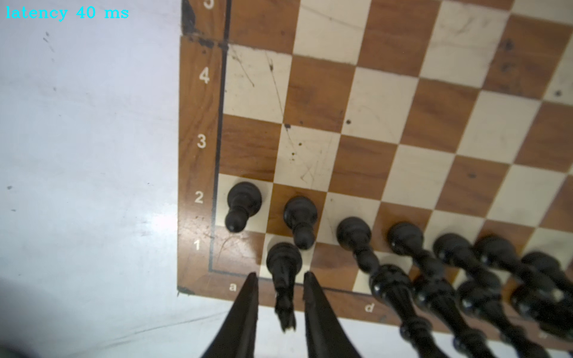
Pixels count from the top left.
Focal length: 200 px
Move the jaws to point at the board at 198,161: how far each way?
3.6 cm left, 4.9 cm up

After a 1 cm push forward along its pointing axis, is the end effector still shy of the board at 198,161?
yes

